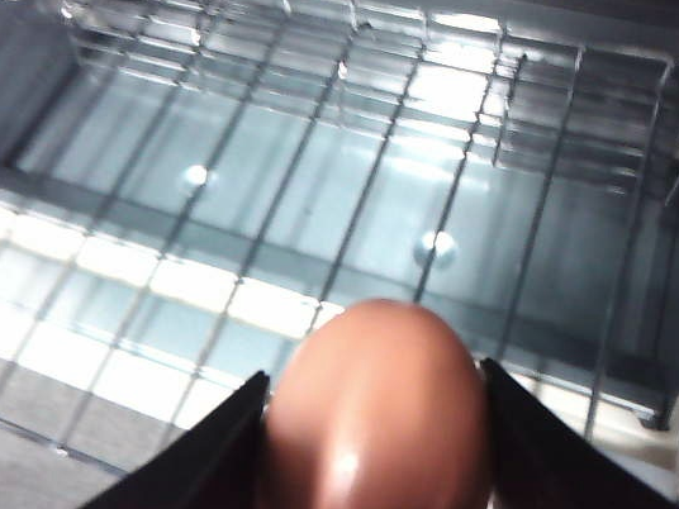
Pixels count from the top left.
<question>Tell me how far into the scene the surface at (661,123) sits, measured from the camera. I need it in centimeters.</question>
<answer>Maybe 21.7 cm.</answer>
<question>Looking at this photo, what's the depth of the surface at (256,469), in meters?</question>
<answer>0.101 m, roughly.</answer>
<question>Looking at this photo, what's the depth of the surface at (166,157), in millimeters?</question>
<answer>It's roughly 247 mm from the lens.</answer>
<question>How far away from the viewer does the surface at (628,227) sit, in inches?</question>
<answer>The surface at (628,227) sits about 8.1 in away.</answer>
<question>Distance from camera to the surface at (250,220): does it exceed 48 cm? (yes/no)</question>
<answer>no</answer>
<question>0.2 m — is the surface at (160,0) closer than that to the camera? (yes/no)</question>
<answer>no</answer>
